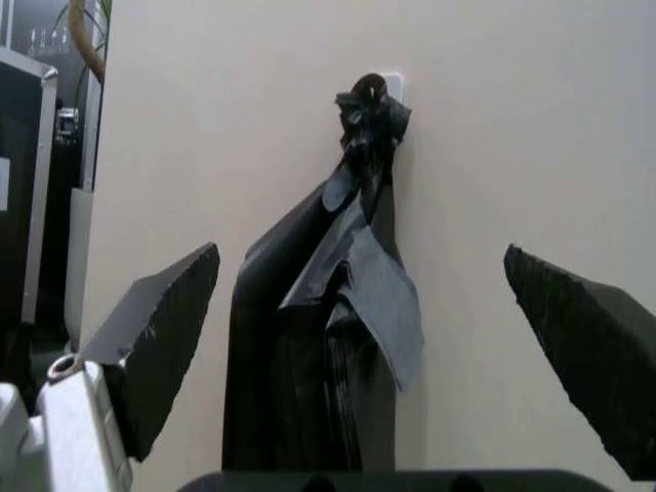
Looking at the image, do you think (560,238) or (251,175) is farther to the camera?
(251,175)

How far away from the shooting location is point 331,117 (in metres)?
0.430

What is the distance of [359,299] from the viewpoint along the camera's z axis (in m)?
0.292

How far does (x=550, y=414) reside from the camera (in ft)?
1.000

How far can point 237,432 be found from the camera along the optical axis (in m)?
0.367

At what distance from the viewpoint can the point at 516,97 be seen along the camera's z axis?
331 mm

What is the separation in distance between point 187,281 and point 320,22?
1.385 feet

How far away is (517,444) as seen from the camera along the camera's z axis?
0.316m

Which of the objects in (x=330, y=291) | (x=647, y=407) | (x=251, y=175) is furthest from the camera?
(x=251, y=175)

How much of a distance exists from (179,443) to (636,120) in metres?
0.641

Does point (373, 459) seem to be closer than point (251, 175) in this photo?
Yes

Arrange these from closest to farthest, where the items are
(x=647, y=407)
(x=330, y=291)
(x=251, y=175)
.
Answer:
1. (x=647, y=407)
2. (x=330, y=291)
3. (x=251, y=175)

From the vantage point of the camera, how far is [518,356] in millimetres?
320

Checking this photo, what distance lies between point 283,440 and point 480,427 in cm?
19.9

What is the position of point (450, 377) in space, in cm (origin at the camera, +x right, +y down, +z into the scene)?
(13.7, 10.3, 34.8)

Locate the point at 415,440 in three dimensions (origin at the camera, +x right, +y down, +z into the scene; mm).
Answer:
(105, 159, 364)

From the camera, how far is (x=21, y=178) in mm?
898

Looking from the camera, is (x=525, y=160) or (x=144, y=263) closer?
(x=525, y=160)

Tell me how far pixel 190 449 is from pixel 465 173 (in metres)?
0.492

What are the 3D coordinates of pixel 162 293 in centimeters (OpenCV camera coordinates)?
(-4.0, 0.9, 8.4)

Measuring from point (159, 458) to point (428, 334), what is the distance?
0.470 m

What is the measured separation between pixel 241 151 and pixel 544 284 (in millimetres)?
455

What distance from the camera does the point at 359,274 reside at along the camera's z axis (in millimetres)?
297
